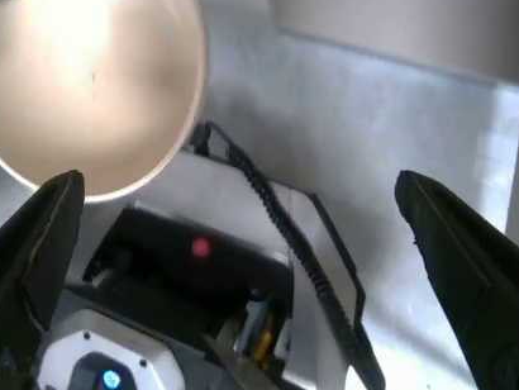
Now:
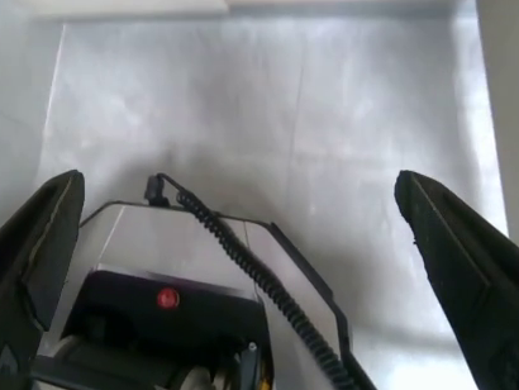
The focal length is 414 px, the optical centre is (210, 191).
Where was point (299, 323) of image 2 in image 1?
[324, 294]
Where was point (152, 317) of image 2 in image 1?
[181, 260]
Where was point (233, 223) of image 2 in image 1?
[280, 188]
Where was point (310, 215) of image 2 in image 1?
[336, 185]
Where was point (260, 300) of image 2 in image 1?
[290, 264]
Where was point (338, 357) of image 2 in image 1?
[351, 327]
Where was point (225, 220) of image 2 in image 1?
[273, 184]
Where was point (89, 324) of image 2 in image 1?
[114, 254]
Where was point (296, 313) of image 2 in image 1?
[324, 284]
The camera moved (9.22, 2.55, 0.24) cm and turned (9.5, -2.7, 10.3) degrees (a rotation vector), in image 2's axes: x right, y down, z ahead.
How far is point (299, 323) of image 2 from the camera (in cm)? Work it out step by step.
Match in image 1: (324, 294)
Lens distortion: small
Corrected for the turn = (324, 294) rotated by (-9.5, 2.7, -10.3) degrees = (376, 347)
Parallax in x = 376 - 299 = 77 px
Pixels from centre = 376 - 210 = 166 px
Depth = (focal length * move right - pixels from centre * move ahead) / parallax = (414 * 9.22 - 166 * 0.24) / 77 = (3817.08 - 39.84) / 77 = 3777.24 / 77 = 49.1 cm
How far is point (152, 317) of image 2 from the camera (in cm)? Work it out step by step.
Match in image 1: (181, 260)
Lens distortion: small
Corrected for the turn = (181, 260) rotated by (-9.5, 2.7, -10.3) degrees = (219, 335)
Parallax in x = 219 - 152 = 67 px
Pixels from centre = 219 - 210 = 9 px
Depth = (focal length * move right - pixels from centre * move ahead) / parallax = (414 * 9.22 - 9 * 0.24) / 67 = (3817.08 - 2.16) / 67 = 3814.92 / 67 = 56.9 cm
